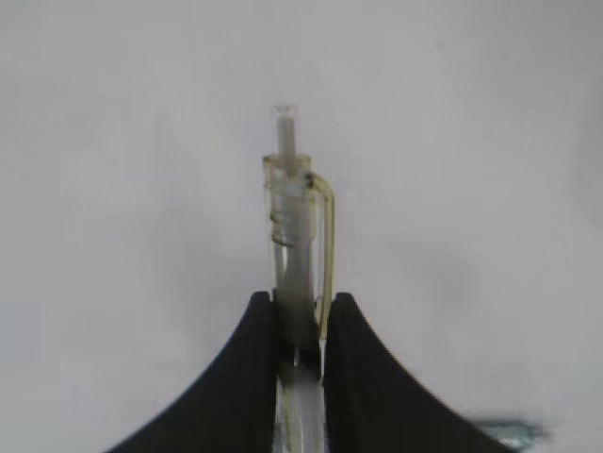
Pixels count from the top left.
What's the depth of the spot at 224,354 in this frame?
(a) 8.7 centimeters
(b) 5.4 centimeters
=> a
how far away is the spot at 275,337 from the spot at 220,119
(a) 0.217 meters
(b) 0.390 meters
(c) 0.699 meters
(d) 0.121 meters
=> d
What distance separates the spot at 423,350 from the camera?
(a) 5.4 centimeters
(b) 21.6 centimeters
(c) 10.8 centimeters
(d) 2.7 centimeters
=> b
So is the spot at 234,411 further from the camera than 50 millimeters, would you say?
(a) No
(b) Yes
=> b
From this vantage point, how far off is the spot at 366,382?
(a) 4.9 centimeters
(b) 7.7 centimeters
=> b
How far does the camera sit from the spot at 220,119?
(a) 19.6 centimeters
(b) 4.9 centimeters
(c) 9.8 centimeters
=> a
